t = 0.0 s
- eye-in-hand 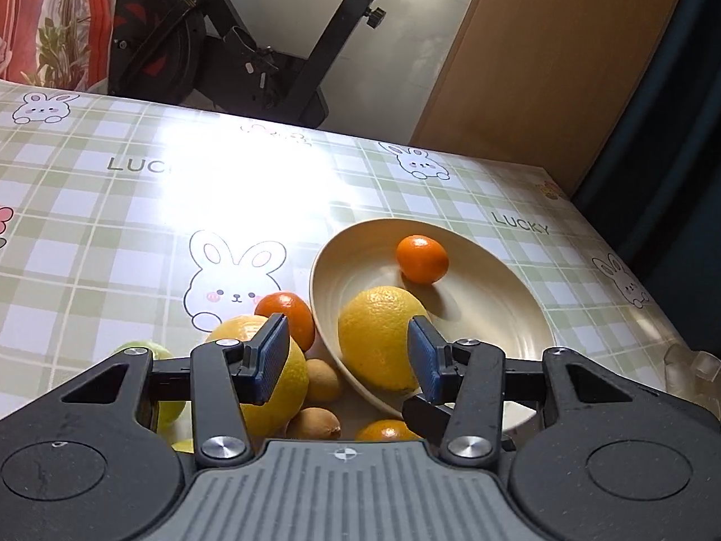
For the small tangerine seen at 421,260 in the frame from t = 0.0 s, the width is 3.8 centimeters.
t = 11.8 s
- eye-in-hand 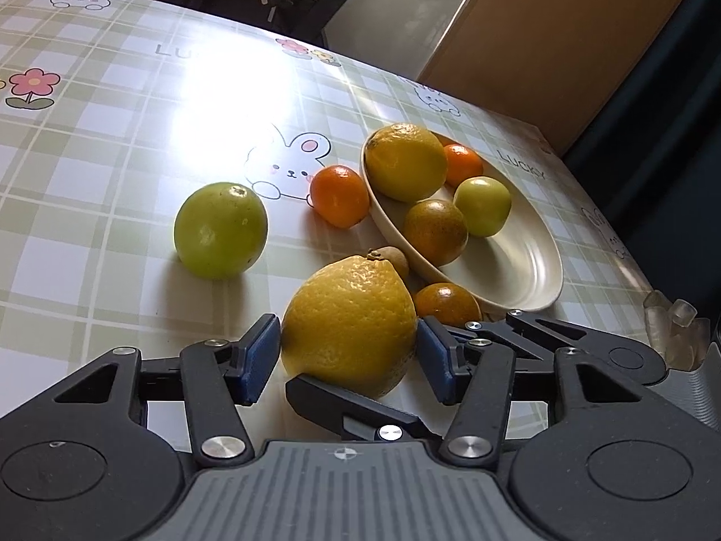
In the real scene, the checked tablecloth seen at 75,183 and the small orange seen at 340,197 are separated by 15.4 centimeters, point to point.
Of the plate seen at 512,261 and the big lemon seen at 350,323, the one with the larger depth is the plate.
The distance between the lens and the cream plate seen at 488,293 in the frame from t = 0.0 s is 33.4 centimeters.
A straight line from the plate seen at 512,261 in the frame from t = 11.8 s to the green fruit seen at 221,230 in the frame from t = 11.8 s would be 24.3 centimeters long.
